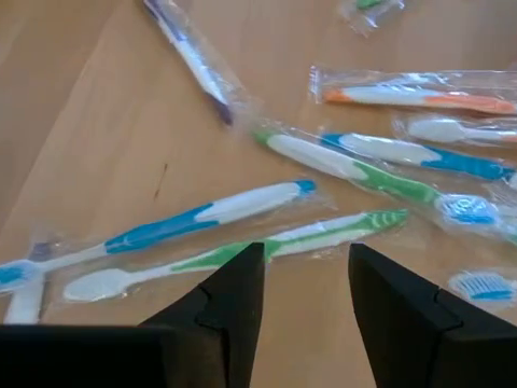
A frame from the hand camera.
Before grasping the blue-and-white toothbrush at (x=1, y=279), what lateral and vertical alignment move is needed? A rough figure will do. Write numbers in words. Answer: one hundred forty-one millimetres left and thirty-eight millimetres down
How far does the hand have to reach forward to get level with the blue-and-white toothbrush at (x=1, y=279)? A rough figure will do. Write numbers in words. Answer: forty-five millimetres
